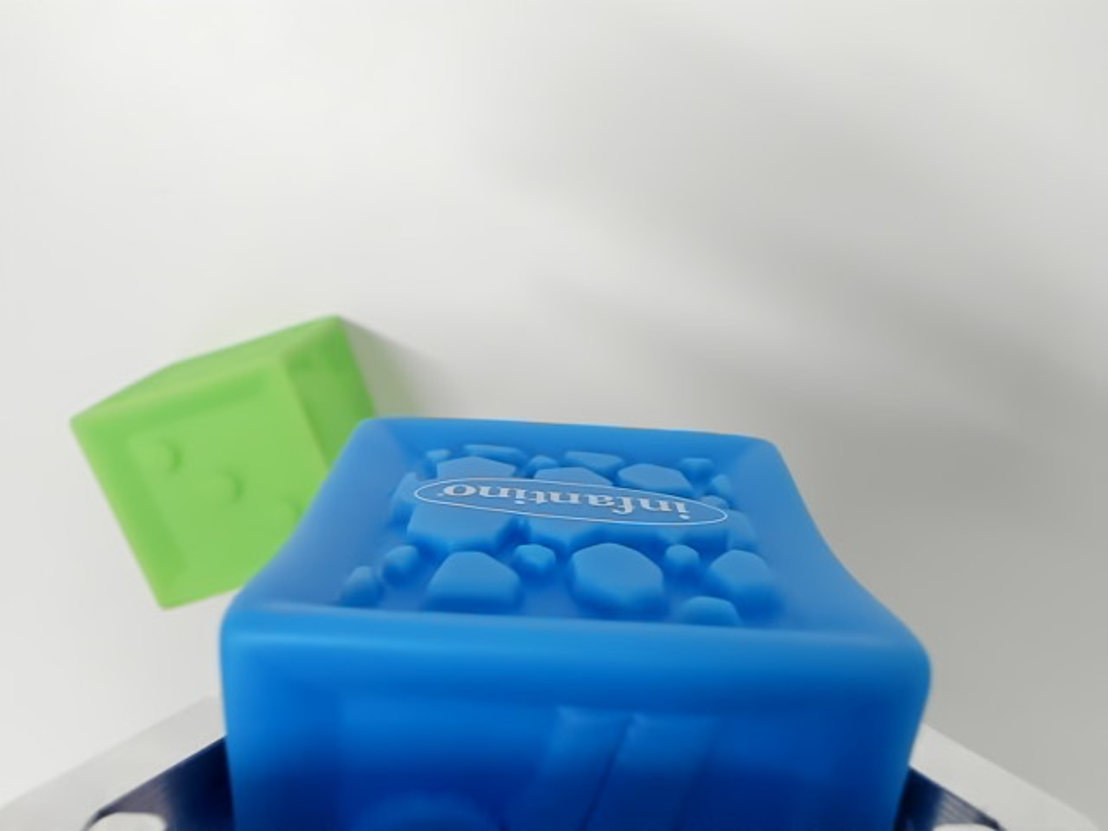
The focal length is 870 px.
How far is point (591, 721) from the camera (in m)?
0.071
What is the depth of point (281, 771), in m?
0.073
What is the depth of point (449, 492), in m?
0.091
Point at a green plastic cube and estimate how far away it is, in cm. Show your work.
Location: (210, 454)
Edges: (119, 517), (367, 395)
Apparent span = sqrt((367 - 119)**2 + (517 - 395)**2) = 276 px
Actual span ~ 7.2 cm
Distance from the camera = focal length * actual span / apparent span = 870 * 7.2 / 276 = 22.7 cm
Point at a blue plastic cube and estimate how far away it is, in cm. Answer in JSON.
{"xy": [547, 682], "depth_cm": 6.9}
